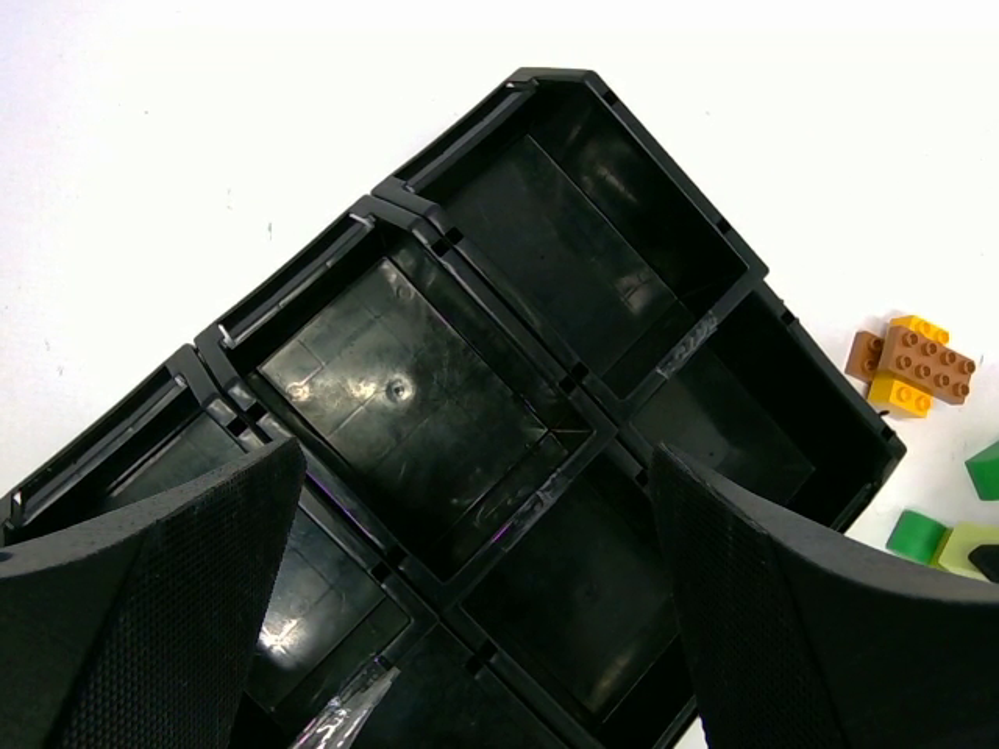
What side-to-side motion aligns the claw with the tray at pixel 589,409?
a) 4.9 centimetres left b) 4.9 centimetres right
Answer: b
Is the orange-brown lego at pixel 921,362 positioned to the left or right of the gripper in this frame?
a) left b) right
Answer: b
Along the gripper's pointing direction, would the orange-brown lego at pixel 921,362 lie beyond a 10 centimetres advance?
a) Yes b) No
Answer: a
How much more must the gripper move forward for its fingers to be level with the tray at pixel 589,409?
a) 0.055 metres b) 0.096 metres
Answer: b
